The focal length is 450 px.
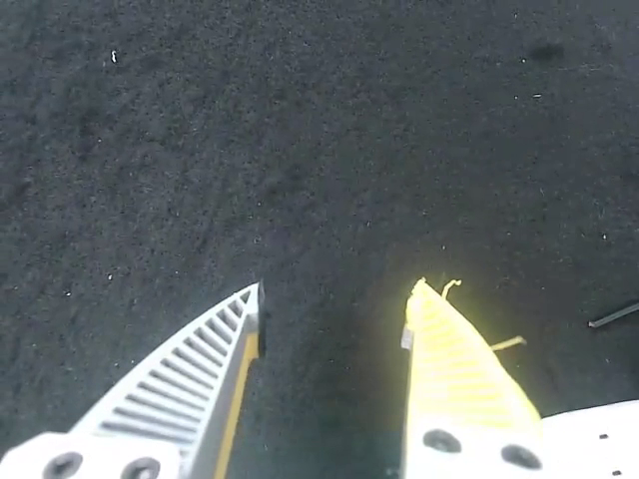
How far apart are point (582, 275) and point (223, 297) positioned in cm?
16.6

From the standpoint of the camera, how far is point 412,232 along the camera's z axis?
0.215 meters

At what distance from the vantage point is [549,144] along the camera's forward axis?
0.245m

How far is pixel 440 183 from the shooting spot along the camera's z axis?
228 mm

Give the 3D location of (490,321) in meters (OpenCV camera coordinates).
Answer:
(0.080, 0.039, 0.199)

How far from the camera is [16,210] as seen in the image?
20.2 centimetres

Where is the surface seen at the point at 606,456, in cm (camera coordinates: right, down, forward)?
(11.0, 8.2, 16.5)

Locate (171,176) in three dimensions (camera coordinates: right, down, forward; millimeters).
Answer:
(-65, -27, 216)

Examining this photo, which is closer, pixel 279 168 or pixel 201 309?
pixel 201 309

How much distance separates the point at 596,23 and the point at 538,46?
0.168 feet

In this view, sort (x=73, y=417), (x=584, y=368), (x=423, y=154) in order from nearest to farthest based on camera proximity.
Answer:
1. (x=73, y=417)
2. (x=584, y=368)
3. (x=423, y=154)

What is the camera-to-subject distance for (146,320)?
186mm

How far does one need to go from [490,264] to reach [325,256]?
7.7 cm

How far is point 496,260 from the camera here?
0.697ft

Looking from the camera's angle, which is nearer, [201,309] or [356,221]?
[201,309]

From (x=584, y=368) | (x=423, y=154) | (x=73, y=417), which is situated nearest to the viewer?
(x=73, y=417)

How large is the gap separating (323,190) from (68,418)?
0.464 feet

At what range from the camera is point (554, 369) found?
7.61 inches

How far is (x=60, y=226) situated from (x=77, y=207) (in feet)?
0.036

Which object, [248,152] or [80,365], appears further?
[248,152]

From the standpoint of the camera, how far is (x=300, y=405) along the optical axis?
17.8 centimetres

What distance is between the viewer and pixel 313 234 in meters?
0.209

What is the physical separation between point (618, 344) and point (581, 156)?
10.1 cm
